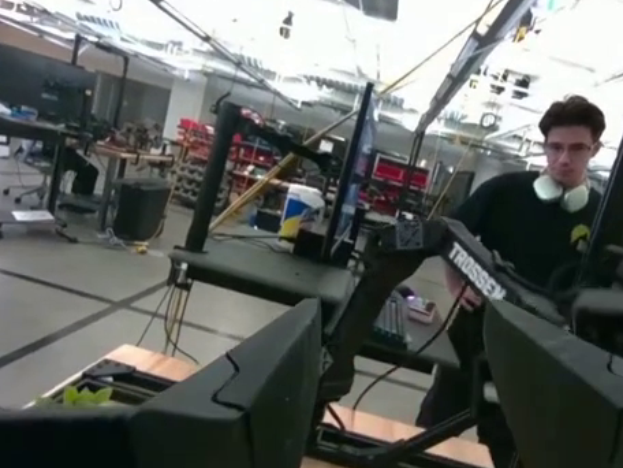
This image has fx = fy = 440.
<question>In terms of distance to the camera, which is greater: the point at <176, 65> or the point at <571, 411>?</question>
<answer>The point at <176, 65> is farther.</answer>
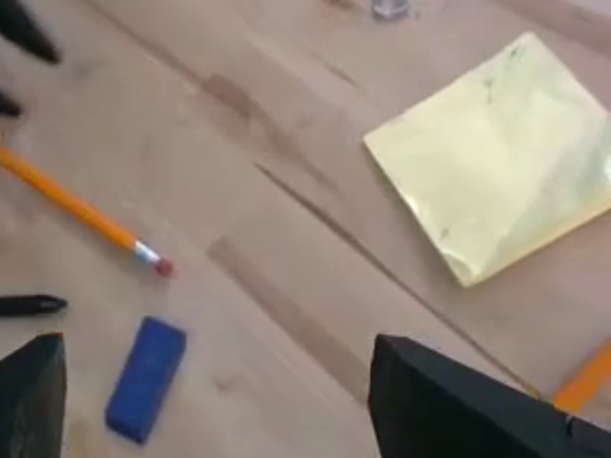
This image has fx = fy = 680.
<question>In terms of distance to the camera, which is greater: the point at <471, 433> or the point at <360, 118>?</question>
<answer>The point at <360, 118> is farther.</answer>
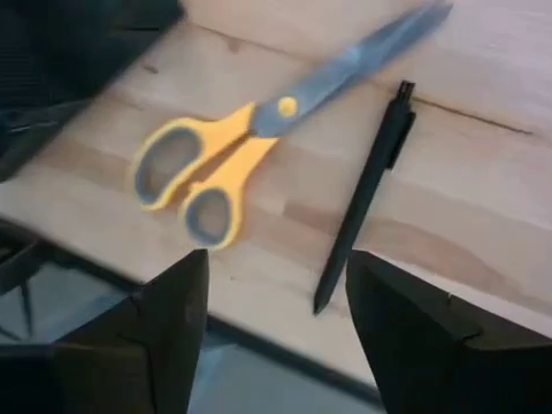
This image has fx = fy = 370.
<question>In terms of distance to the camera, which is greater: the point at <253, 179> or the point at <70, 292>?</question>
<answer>The point at <70, 292> is farther.</answer>
